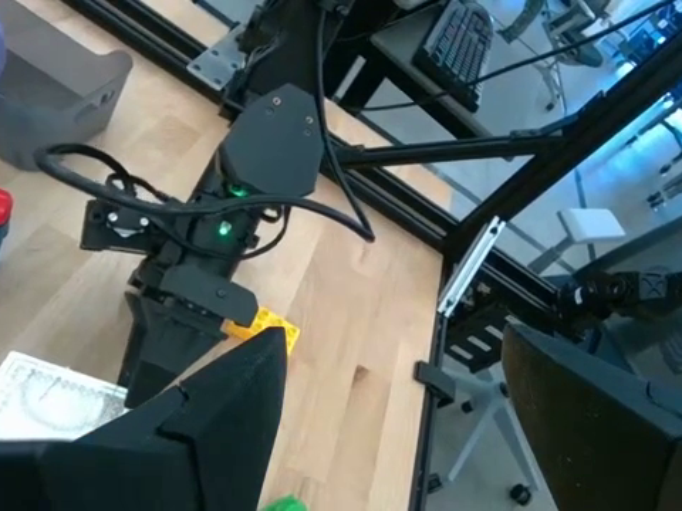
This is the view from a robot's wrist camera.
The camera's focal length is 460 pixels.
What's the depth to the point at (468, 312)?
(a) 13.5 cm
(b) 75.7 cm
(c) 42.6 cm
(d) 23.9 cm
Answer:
b
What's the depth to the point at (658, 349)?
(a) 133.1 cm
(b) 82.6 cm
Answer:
a
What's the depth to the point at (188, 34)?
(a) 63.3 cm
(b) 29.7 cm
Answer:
a
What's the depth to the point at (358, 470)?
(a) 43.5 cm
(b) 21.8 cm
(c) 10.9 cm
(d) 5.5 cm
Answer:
a
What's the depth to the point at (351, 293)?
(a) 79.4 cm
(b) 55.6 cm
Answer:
b
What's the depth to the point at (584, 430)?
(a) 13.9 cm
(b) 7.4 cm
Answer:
b
